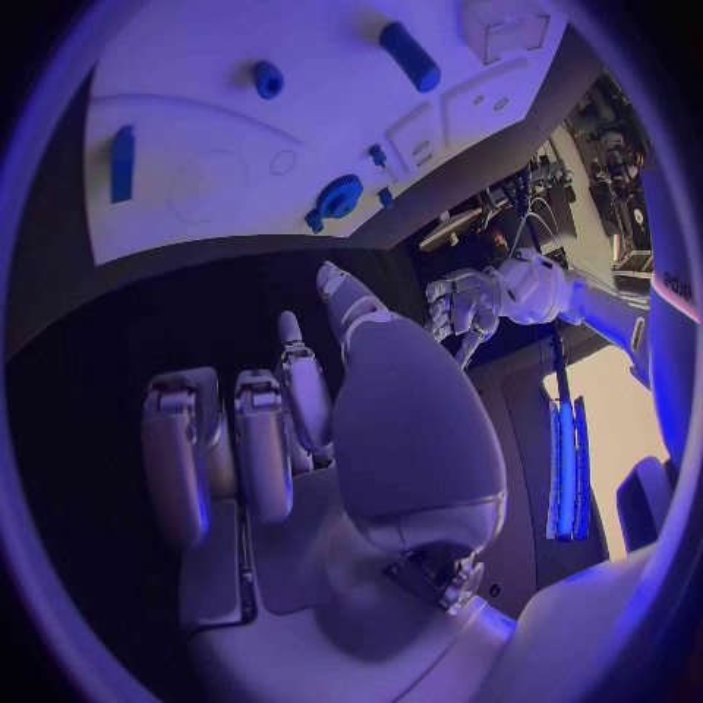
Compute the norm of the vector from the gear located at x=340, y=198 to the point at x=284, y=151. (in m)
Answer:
I'd say 0.097 m.
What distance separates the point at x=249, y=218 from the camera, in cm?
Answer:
17.4 cm from the camera.
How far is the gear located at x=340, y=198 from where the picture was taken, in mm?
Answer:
It's 208 mm away.
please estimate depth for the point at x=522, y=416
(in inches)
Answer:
It's about 67.6 in away.
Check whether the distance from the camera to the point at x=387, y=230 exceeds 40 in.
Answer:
no
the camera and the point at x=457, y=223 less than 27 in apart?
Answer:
no
